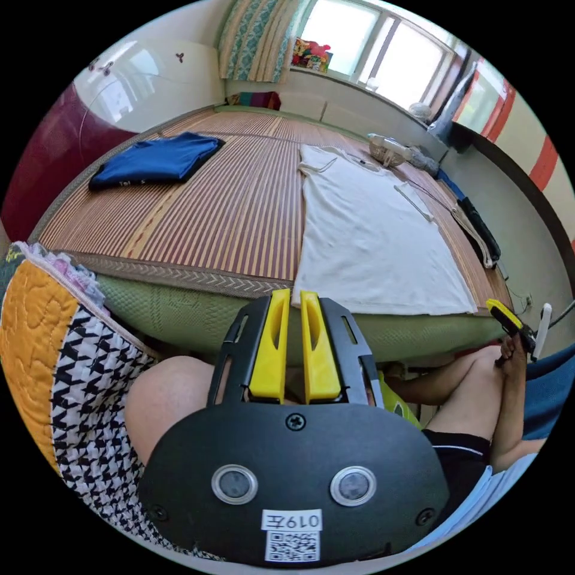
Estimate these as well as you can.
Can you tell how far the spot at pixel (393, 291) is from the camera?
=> The spot at pixel (393, 291) lies at roughly 36.3 centimetres from the camera.
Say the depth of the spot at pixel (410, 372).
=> Measured from the camera, the spot at pixel (410, 372) is 102.8 centimetres away.
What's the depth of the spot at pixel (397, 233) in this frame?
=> From the viewpoint of this photo, the spot at pixel (397, 233) is 46.5 centimetres away.
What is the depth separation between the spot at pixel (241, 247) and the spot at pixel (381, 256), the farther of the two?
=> The camera's distance to the spot at pixel (381, 256) is greater than its distance to the spot at pixel (241, 247) by 8.1 centimetres.
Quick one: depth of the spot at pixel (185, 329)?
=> The range from the camera to the spot at pixel (185, 329) is 27.1 centimetres.
